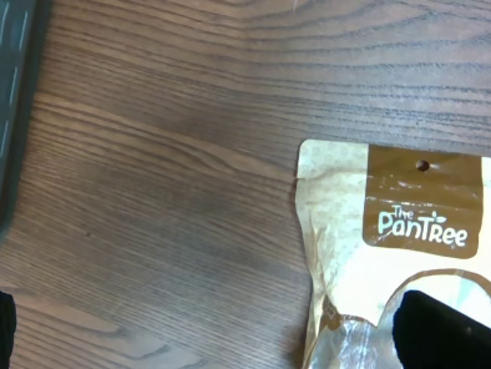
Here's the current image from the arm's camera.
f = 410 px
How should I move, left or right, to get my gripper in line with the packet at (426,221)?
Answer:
right
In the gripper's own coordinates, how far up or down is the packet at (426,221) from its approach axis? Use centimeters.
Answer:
6.7 down
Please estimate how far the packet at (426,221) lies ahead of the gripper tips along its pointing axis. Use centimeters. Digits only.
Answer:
13.6
